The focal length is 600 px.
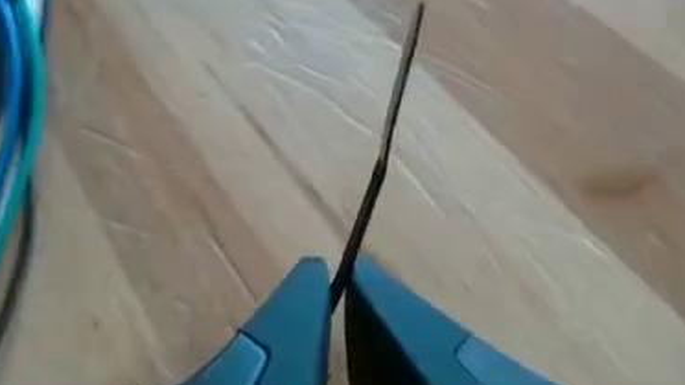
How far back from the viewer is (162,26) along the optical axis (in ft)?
0.55

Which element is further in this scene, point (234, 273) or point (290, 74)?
point (290, 74)

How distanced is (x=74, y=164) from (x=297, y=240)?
0.06 m

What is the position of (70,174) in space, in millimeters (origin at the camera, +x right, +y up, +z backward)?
(-69, 5, -146)

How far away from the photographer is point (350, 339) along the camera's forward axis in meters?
0.10

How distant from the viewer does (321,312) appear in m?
0.08

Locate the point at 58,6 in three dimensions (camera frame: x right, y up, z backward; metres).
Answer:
(-0.088, 0.057, -0.175)

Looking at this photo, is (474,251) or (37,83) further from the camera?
(37,83)

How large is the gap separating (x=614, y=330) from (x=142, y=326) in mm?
96

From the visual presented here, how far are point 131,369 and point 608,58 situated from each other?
133 mm

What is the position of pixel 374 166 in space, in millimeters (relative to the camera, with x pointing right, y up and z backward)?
(7, 6, -142)

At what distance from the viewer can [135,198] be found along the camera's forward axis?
141mm

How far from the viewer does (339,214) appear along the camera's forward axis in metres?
0.14

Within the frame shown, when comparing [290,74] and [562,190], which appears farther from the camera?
[290,74]

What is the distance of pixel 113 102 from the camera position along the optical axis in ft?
0.51

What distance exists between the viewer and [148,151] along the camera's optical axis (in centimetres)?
14.8

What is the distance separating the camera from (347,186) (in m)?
0.14

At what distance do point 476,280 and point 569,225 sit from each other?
0.02 m

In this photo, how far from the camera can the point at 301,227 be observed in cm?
13.5

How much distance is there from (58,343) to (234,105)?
0.07 metres

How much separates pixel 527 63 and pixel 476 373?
105 mm
